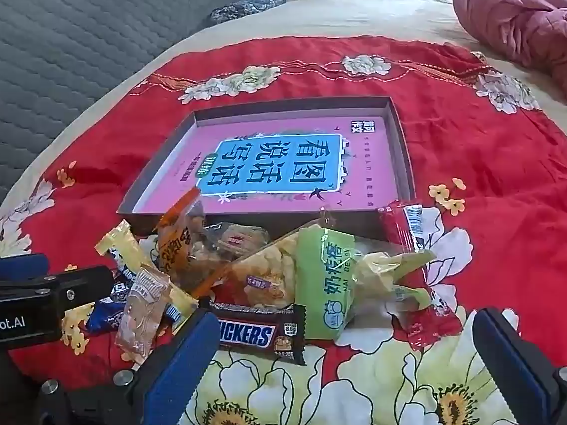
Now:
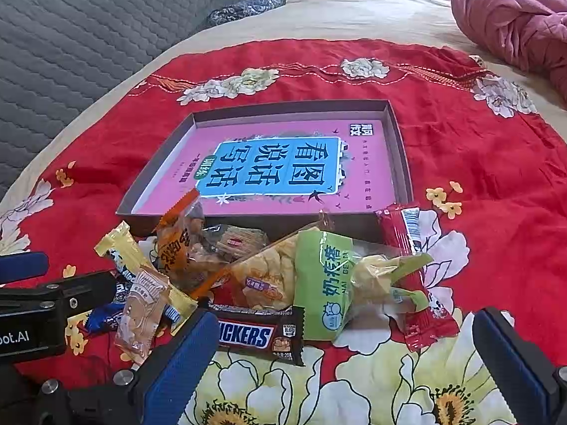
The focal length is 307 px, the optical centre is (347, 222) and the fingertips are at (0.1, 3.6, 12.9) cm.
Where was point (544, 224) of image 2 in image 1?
[548, 221]
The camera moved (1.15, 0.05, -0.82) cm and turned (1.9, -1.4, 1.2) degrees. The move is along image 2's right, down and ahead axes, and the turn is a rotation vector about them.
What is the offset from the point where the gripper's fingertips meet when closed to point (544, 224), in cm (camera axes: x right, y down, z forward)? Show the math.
Same point in image 1: (548, 221)
Lens distortion: too large to triangulate
Estimated depth ≈ 27.6 cm
Right of the camera ≈ 20.8 cm
Down from the camera ≈ 0.2 cm
From the fingertips = (right, down, depth) - fingertips = (20.8, 0.2, 27.6) - (0.1, 3.6, 12.9) = (20.7, -3.4, 14.7) cm
Would closing now pinch that exact spot? no
